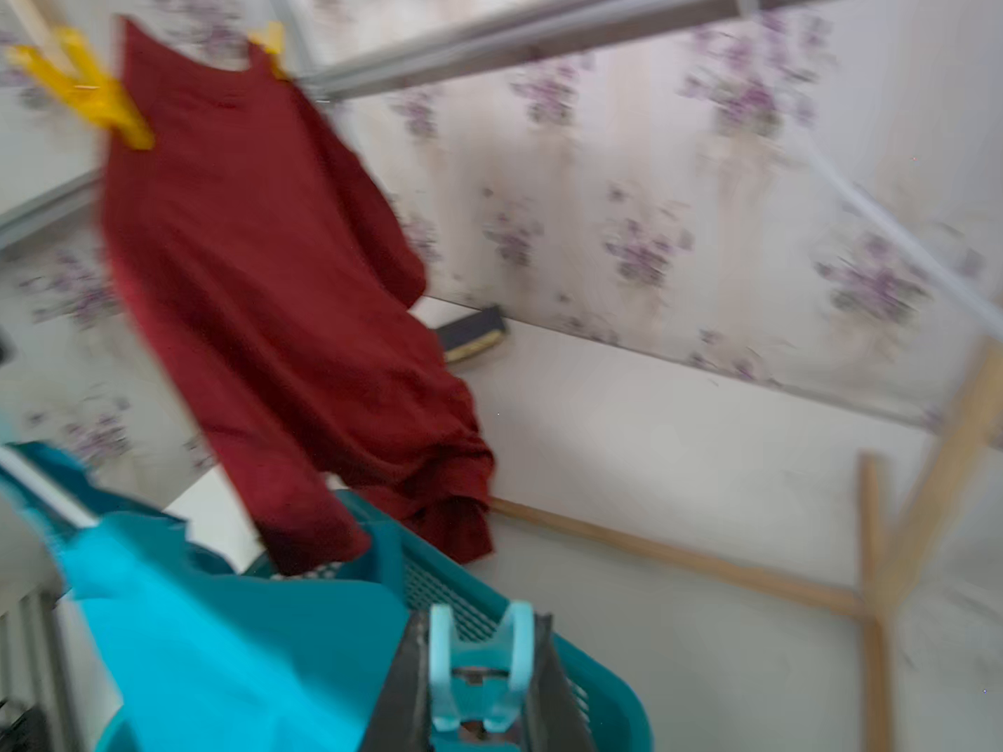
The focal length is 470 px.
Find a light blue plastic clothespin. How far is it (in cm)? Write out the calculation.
Pixel: (492, 699)
Edges: (429, 667), (532, 667)
Apparent span = 532 - 429 = 103 px
True span ≈ 1.6 cm
Distance from the camera = focal length · true span / apparent span = 470 · 1.6 / 103 = 7.3 cm
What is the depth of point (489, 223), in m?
0.733
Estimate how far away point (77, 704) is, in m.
0.512
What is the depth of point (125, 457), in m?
0.723
